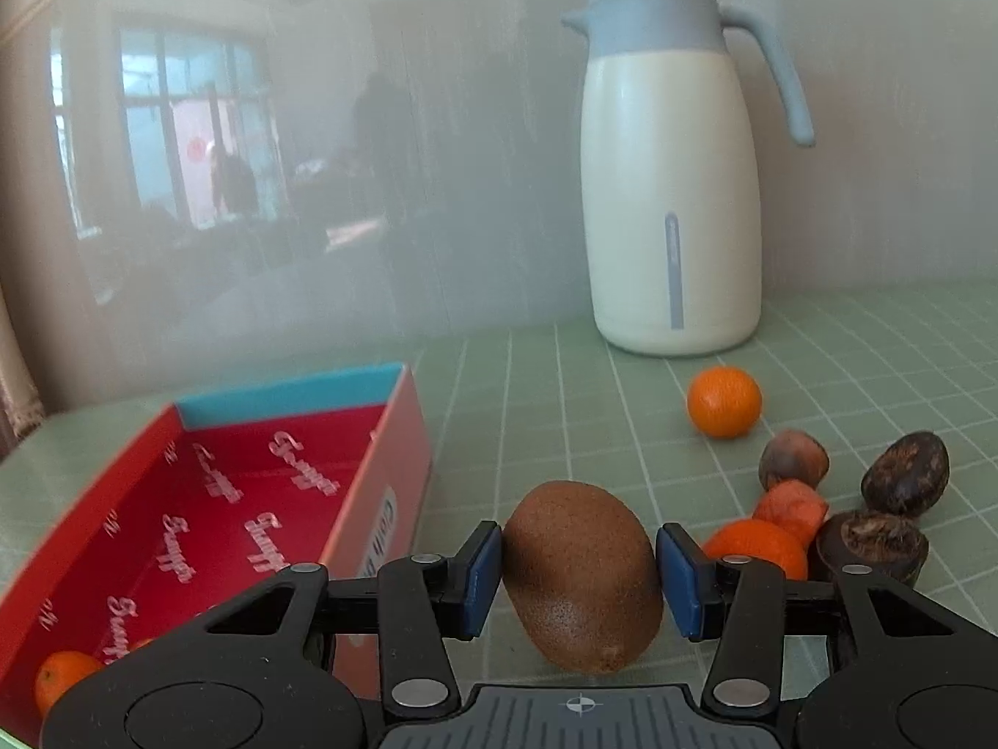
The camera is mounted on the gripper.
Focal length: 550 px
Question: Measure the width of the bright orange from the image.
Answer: 0.040 meters.

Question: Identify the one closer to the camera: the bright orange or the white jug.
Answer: The bright orange.

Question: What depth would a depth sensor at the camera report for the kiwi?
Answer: 0.125 meters.

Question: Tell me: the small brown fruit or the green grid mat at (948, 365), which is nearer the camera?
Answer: The small brown fruit.

